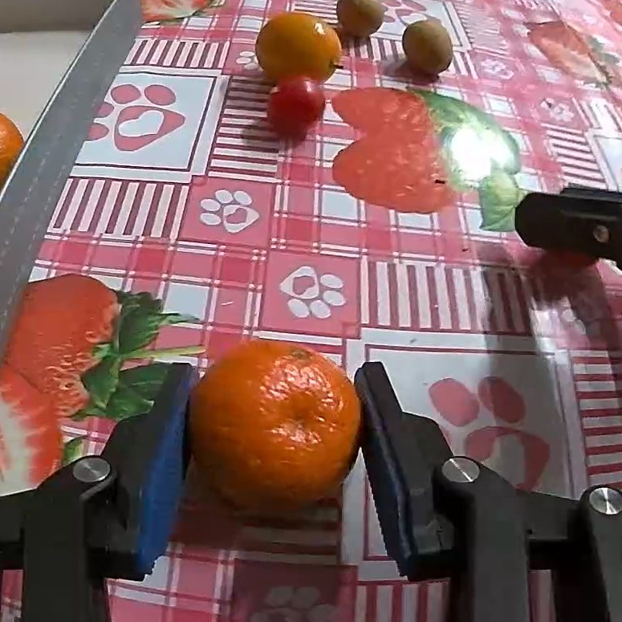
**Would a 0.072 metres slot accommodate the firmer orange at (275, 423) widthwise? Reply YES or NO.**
YES

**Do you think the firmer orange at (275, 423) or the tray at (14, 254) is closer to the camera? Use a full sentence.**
In this photo, of the firmer orange at (275, 423) and the tray at (14, 254), the one closer to the camera is the firmer orange.

